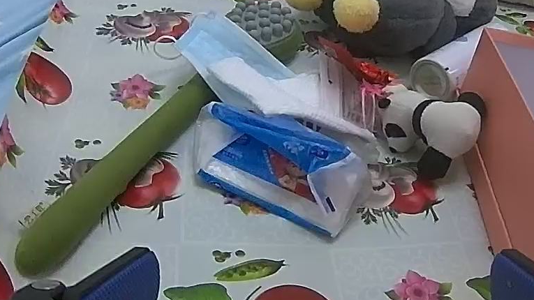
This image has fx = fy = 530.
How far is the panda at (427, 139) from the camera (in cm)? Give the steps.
True span ≈ 8.3 cm
Endpoints: (424, 178), (432, 99)
Span in the image = √((432 − 424)² + (178 − 99)²) = 79 px
Depth = focal length × true span ÷ span in the image = 530 × 8.3 ÷ 79 = 55.7 cm
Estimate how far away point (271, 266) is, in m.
0.425
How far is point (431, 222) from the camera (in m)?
0.496
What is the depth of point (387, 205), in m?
0.505
